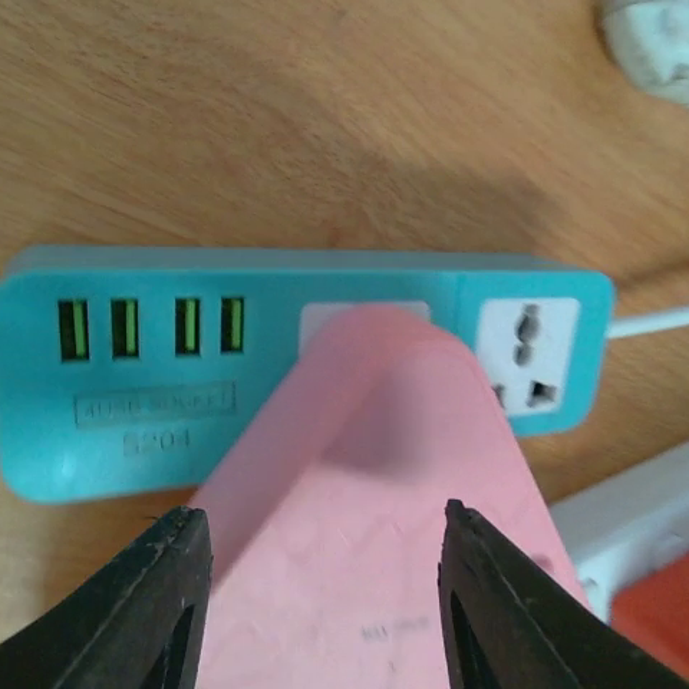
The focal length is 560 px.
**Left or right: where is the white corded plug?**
right

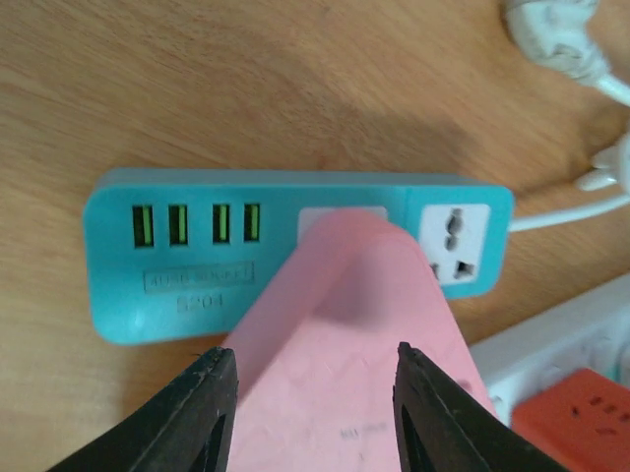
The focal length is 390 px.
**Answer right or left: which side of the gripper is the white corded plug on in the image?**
right

